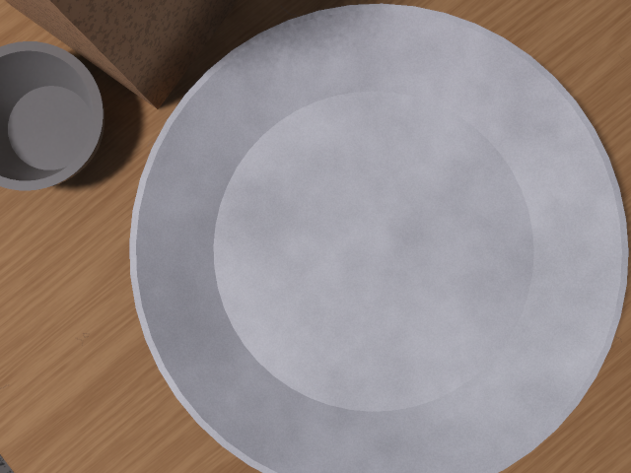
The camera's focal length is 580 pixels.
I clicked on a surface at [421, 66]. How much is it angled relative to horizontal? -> ~37°
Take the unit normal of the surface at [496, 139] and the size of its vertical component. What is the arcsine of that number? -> ~54°
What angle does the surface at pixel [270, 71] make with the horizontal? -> ~37°
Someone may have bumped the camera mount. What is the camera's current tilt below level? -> ~87°
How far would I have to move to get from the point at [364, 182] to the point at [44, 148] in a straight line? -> ~174 millimetres
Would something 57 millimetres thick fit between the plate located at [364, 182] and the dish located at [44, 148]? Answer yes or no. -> no
